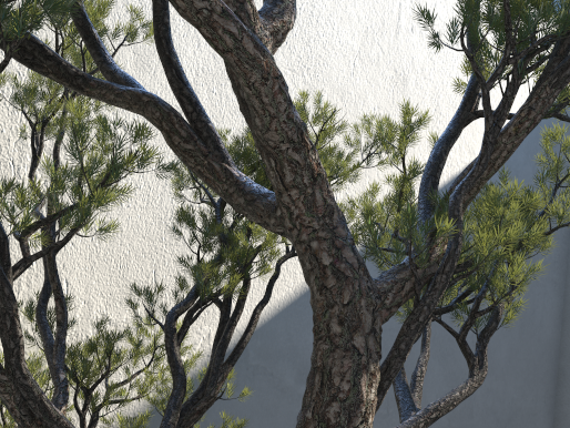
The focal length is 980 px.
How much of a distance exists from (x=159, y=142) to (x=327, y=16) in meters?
0.95

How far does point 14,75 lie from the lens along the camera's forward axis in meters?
3.21

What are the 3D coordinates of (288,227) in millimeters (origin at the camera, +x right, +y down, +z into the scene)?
(7, 25, 1745)

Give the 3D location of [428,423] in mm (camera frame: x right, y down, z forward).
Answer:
(279, 406, 1874)

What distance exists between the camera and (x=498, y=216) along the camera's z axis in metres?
1.93

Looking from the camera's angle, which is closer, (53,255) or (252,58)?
(252,58)

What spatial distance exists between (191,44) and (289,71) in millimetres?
431

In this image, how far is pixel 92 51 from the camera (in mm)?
2087

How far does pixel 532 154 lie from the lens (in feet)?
15.4

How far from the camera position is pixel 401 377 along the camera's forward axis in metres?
2.08

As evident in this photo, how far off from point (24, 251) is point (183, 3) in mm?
547

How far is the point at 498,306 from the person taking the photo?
217cm

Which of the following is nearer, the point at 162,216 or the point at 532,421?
the point at 162,216

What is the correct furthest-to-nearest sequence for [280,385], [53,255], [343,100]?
[343,100] > [280,385] > [53,255]

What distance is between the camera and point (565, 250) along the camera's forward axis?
4807mm

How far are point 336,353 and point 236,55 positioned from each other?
1.63 feet

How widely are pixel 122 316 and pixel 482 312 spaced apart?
1601mm

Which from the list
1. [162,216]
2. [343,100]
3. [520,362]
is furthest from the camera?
[520,362]

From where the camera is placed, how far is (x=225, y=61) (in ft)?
5.17

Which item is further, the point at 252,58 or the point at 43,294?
the point at 43,294

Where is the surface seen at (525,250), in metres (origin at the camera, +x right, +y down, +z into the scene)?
(0.56, 0.08, 2.26)

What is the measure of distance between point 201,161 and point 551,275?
321cm

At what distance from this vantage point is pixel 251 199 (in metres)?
1.84
